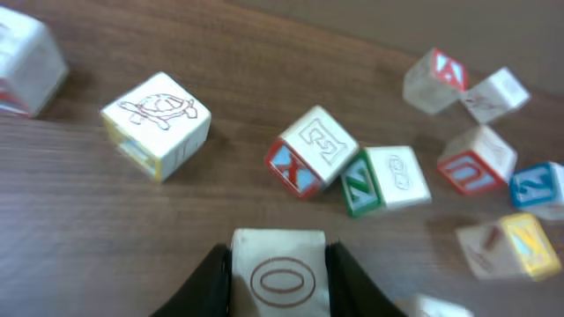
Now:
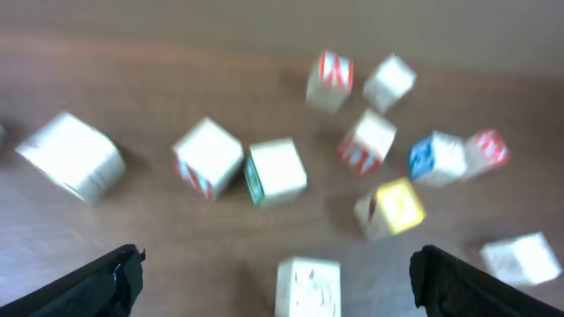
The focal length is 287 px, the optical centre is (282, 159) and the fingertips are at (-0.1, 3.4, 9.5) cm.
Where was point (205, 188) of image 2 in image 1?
[305, 184]
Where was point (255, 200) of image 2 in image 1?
[355, 205]
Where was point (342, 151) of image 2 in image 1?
[445, 163]
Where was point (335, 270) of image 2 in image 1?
[464, 314]
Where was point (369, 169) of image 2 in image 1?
[480, 189]
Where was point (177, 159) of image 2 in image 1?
[281, 146]
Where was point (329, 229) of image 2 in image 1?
[431, 254]
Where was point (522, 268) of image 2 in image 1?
out of view
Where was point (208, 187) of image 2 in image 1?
[312, 183]
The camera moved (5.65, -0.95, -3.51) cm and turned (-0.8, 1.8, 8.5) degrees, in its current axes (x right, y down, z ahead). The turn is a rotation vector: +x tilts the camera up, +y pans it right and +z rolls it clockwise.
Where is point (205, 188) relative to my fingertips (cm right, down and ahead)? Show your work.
Same point in image 1: (305, 184)
Lens distortion: small
Without the rotation = (305, 184) rotated by (0.8, -1.8, -8.5) degrees = (299, 177)
Shift in x = 299 - 205 = 94 px
Pixels from centre = 299 - 282 = 17 px
Depth = (focal length * move right - pixels from centre * move ahead) / shift = (287 * 5.65 - 17 * (-3.51)) / 94 = (1621.55 - (-59.67)) / 94 = 1681.22 / 94 = 17.9 cm
Right of the camera = (x - centre x) * depth / focal length = (205 - 282) * 17.9 / 287 = -4.8 cm
Down from the camera = (y - centre y) * depth / focal length = (188 - 159) * 17.9 / 287 = 1.8 cm
From the fingertips = (right, down, depth) - fingertips = (-4.8, 1.8, 17.9) - (-0.1, 3.4, 9.5) = (-4.7, -1.6, 8.4) cm
Between the fingers? no
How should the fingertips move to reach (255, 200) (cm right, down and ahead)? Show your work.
Same point in image 1: (355, 205)
Lens distortion: small
Without the rotation = (355, 205) rotated by (0.8, -1.8, -8.5) degrees = (351, 190)
Shift in x = 351 - 255 = 96 px
Pixels from centre = 351 - 282 = 69 px
Depth = (focal length * move right - pixels from centre * move ahead) / shift = (287 * 5.65 - 69 * (-3.51)) / 96 = (1621.55 - (-242.19)) / 96 = 1863.74 / 96 = 19.4 cm
Right of the camera = (x - centre x) * depth / focal length = (255 - 282) * 19.4 / 287 = -1.8 cm
Down from the camera = (y - centre y) * depth / focal length = (200 - 159) * 19.4 / 287 = 2.8 cm
From the fingertips = (right, down, depth) - fingertips = (-1.8, 2.8, 19.4) - (-0.1, 3.4, 9.5) = (-1.7, -0.6, 9.9) cm
Between the fingers? no
